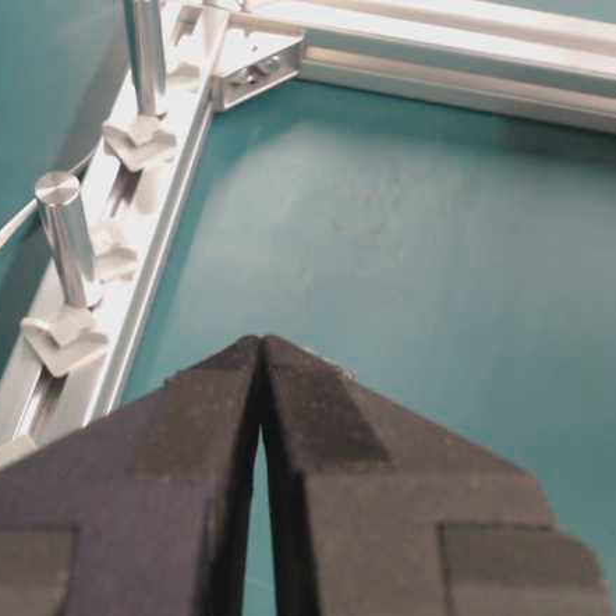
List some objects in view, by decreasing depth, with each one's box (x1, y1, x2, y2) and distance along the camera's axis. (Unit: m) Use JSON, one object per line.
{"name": "white plastic holder", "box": [166, 35, 203, 91], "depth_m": 0.327}
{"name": "white plastic holder", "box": [103, 114, 177, 173], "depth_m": 0.301}
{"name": "silver metal cylinder", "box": [123, 0, 166, 117], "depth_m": 0.294}
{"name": "white plastic holder", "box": [91, 219, 139, 283], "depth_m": 0.282}
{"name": "white plastic holder", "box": [21, 305, 109, 378], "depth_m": 0.262}
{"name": "silver metal cylinder", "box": [35, 171, 102, 308], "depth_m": 0.236}

